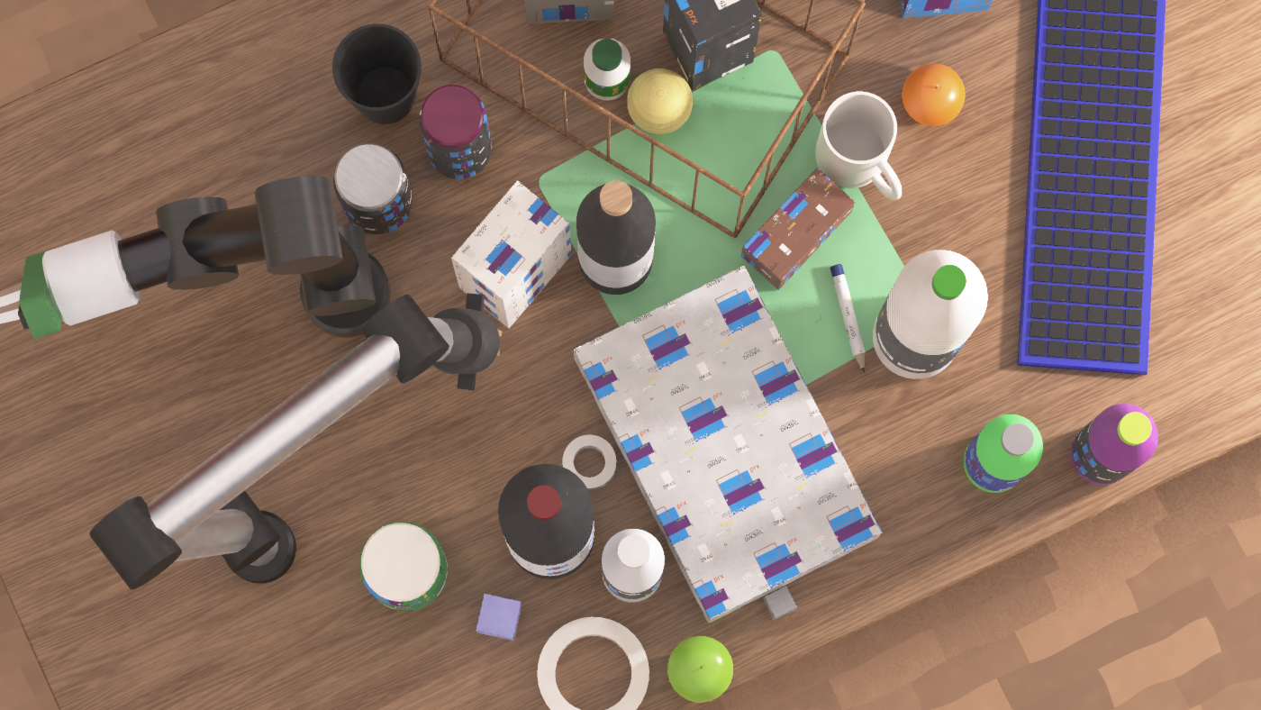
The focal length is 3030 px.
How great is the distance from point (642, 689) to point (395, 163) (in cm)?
57.2

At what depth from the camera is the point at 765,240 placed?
9.926 feet

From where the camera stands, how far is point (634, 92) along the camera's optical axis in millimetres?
3046

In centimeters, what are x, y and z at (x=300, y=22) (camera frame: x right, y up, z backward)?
(-33.9, 34.1, -311.2)

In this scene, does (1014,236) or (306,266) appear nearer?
(306,266)

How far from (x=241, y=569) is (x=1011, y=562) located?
1.117 m

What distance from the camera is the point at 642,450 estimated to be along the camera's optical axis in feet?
9.790

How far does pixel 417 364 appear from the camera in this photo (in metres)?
2.646

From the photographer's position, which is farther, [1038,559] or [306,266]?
[1038,559]

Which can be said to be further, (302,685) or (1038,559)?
(1038,559)

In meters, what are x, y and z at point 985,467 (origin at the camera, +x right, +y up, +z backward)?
(0.343, -0.108, -2.922)

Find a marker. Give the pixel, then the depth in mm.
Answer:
[848, 314], 3054 mm

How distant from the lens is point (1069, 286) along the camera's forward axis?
305.9 centimetres

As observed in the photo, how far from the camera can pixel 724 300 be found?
3.008 metres

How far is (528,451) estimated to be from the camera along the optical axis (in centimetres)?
304.4

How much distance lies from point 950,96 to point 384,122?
0.575m

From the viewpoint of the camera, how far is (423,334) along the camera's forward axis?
2.654m

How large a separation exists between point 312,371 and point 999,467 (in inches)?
27.47

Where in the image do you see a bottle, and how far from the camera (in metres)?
(615, 238), 2.854 metres
